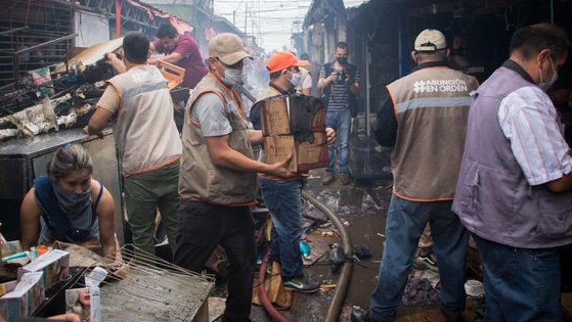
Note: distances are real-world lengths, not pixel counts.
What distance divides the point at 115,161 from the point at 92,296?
3.10 m

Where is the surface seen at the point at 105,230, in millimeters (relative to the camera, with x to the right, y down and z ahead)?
(-1391, 538, 3151)

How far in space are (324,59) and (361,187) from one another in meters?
11.3

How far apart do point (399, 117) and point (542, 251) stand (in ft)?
4.59

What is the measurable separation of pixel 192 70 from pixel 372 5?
356 cm

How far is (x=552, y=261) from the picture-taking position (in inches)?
92.2

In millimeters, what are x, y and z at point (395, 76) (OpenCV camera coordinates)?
(2791, -2164, 10367)

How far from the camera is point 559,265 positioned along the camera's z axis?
238cm

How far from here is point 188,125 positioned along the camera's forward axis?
3.05m

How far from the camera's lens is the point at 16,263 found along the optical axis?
2.03 meters

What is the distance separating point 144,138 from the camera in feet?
12.7

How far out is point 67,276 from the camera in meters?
2.17

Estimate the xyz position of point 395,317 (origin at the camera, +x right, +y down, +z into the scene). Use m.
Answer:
(1.01, 1.44, 3.73)

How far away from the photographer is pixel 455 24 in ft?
23.6

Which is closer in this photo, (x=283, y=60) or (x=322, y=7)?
(x=283, y=60)

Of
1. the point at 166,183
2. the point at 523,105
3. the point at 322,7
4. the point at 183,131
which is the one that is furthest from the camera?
the point at 322,7

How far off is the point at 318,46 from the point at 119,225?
659 inches

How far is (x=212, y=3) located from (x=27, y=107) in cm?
2727

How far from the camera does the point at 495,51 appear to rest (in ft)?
22.1

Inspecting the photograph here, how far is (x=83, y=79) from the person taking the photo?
18.2 feet

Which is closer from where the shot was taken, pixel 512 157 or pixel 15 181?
pixel 512 157

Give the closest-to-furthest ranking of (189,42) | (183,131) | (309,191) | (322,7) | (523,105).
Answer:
(523,105) < (183,131) < (189,42) < (309,191) < (322,7)

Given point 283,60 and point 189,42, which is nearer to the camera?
point 283,60
